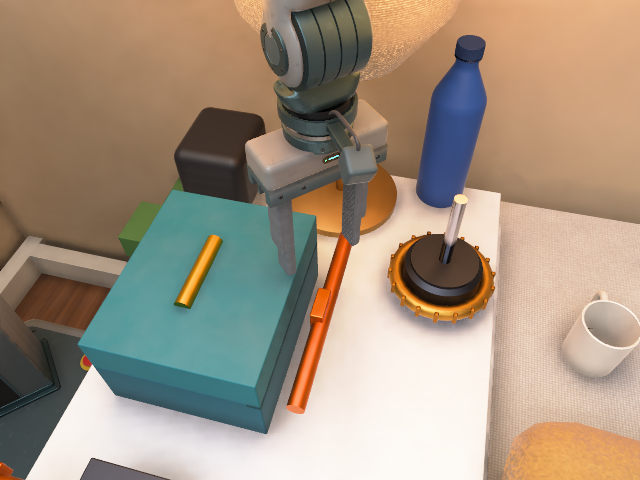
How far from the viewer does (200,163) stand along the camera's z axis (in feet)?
2.545

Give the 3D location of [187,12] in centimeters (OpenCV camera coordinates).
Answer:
(-22.8, -39.2, 91.8)

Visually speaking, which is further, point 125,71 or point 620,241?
point 125,71

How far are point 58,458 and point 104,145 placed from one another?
0.804 meters

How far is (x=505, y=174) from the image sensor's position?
3.302ft

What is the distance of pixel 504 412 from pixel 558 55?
21.03 inches

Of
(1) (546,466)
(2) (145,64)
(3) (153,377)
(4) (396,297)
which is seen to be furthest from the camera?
(2) (145,64)

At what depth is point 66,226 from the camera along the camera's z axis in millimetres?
1550

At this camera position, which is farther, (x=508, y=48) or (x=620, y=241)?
(x=620, y=241)

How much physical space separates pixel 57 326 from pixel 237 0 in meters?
0.964

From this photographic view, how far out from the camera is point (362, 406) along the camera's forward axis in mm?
650

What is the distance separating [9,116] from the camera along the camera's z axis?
1245 millimetres

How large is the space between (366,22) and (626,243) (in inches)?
28.82

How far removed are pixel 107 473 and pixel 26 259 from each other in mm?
1260

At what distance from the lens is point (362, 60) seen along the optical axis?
40.9 centimetres

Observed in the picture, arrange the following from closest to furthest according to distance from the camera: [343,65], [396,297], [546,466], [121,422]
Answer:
[343,65], [546,466], [121,422], [396,297]

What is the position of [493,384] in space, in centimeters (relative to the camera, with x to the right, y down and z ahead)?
(24.4, 20.3, 75.1)

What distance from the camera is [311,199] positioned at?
2.777 ft

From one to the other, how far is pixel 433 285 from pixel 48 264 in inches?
52.43

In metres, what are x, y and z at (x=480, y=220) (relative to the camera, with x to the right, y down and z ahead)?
(0.253, -0.031, 0.842)

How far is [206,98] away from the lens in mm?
1052

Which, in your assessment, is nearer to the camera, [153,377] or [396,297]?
[153,377]

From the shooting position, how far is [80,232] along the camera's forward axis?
1556 millimetres
